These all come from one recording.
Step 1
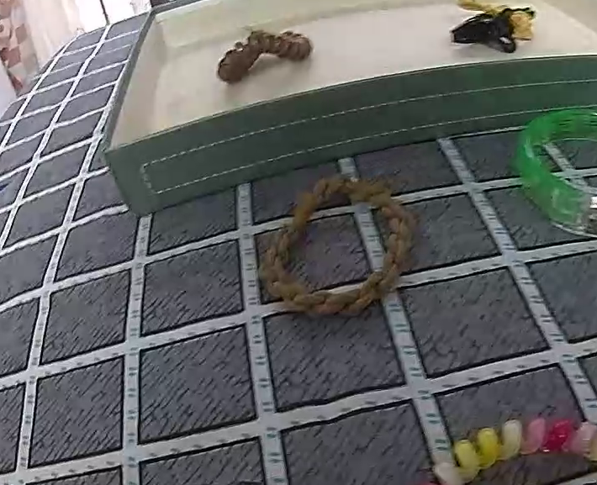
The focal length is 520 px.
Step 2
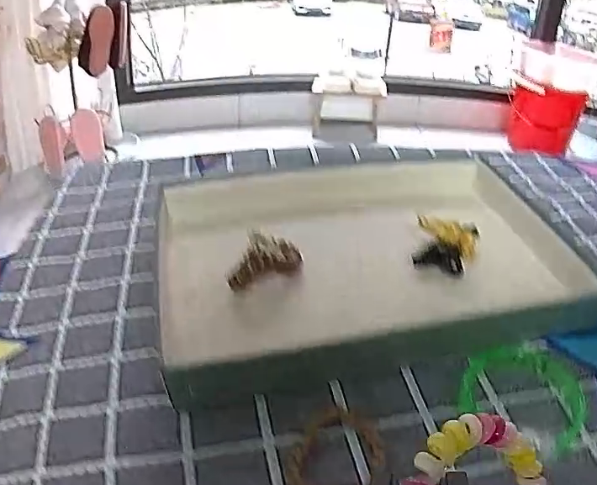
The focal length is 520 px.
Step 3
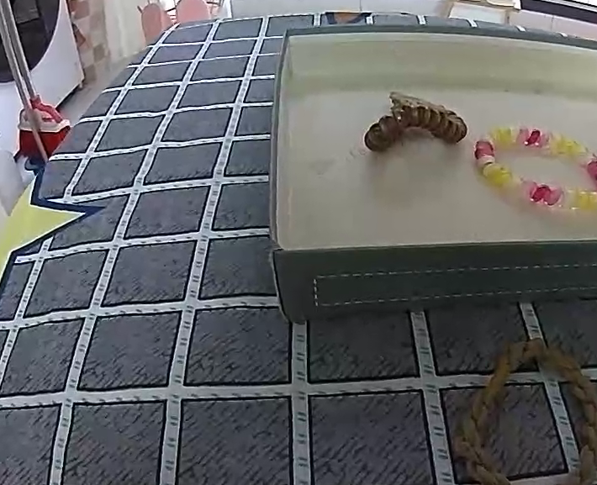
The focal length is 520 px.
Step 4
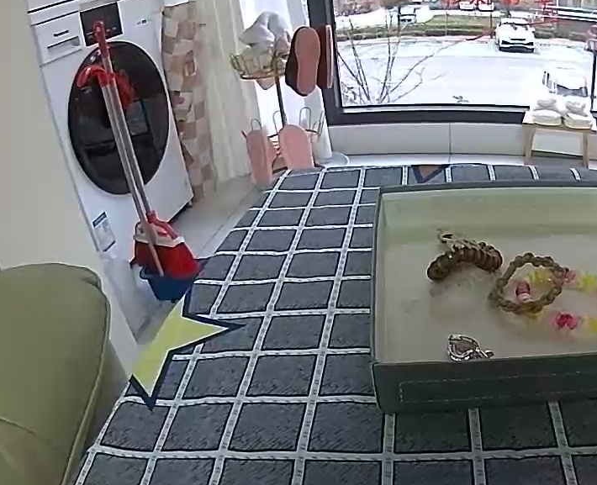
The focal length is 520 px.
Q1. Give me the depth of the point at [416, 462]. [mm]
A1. 221 mm

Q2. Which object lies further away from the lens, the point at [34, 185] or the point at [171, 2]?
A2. the point at [171, 2]

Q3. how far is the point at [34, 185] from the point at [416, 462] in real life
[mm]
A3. 948 mm

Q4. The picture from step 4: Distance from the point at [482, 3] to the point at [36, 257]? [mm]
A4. 1751 mm

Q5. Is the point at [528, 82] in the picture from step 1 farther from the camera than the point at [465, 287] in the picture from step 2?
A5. no

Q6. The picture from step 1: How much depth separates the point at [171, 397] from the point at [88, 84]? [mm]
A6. 205 mm

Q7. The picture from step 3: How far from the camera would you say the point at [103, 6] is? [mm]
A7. 1649 mm

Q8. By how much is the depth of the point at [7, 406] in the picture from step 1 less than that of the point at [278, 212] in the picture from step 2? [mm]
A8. 272 mm

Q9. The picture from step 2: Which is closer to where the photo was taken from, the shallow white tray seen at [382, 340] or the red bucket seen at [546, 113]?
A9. the shallow white tray

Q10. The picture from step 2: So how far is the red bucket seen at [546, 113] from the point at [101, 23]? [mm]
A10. 1626 mm

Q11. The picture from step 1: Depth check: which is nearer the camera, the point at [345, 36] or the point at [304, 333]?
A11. the point at [304, 333]

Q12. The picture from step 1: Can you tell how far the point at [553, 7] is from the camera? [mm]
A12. 329 mm

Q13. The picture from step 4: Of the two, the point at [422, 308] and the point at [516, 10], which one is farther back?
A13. the point at [516, 10]

